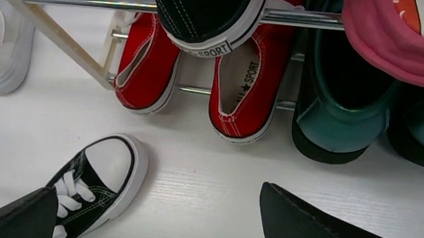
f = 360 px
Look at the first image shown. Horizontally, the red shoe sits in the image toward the left.
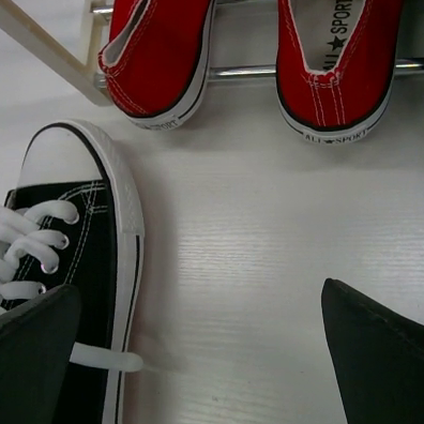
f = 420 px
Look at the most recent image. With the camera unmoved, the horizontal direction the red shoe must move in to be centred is left.
